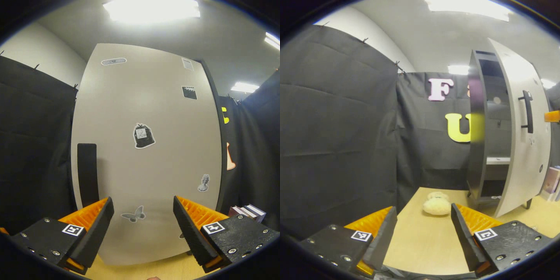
What's the length of the vector from pixel (209, 169) to the door at (149, 163)? Use centimetres. Leave out the unit.
Answer: 16
From where the camera stands, is the door at (149, 163) or pixel (228, 70) closer?
Answer: door at (149, 163)
Straight-line distance, pixel (39, 155) to pixel (198, 197)? Use centimetres. Leave out the unit.
Answer: 93
What's the camera depth reading for pixel (209, 169)? Use centimetres. Leave out the unit.
Answer: 26
